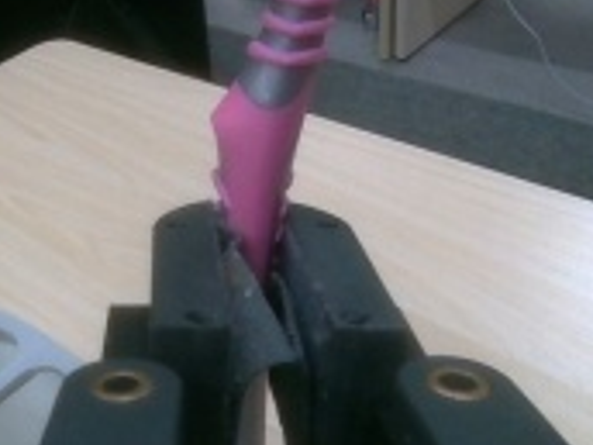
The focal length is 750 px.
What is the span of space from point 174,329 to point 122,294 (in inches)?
12.08

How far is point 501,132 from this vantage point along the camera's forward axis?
5.054ft

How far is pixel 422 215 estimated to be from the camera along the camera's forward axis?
41.3 centimetres

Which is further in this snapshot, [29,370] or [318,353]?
[29,370]

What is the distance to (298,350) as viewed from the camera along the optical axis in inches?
3.37

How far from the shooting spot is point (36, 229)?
1.361 ft

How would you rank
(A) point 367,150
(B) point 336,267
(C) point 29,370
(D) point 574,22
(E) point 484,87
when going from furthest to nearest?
(D) point 574,22 → (E) point 484,87 → (A) point 367,150 → (C) point 29,370 → (B) point 336,267

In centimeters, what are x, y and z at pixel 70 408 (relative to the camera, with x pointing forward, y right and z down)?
(6.5, -2.0, 1.7)

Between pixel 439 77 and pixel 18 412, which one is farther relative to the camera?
pixel 439 77

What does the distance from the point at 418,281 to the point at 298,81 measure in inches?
11.47

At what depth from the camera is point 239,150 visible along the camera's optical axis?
0.309ft

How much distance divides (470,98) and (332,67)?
12.82 inches

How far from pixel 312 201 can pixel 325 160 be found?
0.040 meters

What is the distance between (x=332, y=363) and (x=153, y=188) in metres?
0.374

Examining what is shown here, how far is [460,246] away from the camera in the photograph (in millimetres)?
393

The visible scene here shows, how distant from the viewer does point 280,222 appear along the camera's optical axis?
10.2cm

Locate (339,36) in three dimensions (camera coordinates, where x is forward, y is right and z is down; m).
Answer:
(1.892, 0.100, -0.462)

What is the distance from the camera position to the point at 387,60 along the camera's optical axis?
70.08 inches

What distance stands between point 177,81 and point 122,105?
0.046m

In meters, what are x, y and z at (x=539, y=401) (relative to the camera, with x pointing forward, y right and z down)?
(0.320, 0.095, 0.072)

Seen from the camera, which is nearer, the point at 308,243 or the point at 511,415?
the point at 511,415

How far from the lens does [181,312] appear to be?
0.078 meters

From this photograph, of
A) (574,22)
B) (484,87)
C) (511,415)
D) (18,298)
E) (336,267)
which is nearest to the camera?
(511,415)
